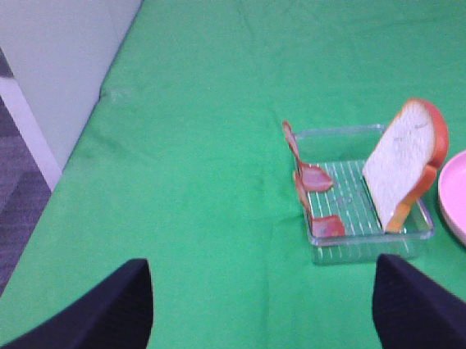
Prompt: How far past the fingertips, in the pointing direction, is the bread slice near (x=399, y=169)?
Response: 33.6 cm

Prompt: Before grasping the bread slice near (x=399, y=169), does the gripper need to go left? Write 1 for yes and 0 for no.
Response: 0

